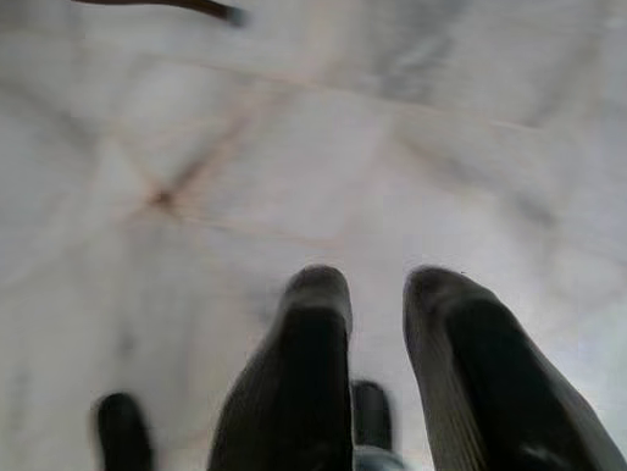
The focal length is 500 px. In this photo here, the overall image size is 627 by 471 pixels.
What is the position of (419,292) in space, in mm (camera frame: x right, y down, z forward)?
(19, 10, 90)

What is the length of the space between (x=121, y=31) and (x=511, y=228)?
0.70 m

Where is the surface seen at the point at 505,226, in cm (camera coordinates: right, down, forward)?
(25.6, -1.3, 65.8)

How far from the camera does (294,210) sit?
697mm

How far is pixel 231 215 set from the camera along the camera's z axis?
70.6 centimetres

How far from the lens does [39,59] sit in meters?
0.84

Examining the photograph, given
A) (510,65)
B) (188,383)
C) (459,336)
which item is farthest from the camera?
(510,65)

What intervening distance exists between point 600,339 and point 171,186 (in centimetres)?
62.4

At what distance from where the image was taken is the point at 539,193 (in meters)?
0.67

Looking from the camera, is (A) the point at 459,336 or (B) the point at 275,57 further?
(B) the point at 275,57

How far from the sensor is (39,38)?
0.84m

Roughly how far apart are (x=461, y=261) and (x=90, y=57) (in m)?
0.69

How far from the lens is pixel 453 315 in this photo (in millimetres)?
73

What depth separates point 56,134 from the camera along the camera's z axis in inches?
31.88

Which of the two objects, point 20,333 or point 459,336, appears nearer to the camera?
point 459,336

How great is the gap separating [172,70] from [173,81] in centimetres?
2.1

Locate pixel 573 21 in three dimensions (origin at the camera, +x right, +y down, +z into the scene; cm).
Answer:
(40.0, -32.9, 76.6)

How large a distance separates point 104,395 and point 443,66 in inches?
26.92

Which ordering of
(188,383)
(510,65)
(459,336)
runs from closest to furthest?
(459,336) → (188,383) → (510,65)

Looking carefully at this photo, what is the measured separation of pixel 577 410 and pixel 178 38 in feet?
2.85

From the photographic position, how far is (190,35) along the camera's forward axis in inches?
32.00

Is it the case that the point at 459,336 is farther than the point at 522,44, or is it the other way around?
the point at 522,44

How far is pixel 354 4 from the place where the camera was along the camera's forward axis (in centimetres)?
79.1
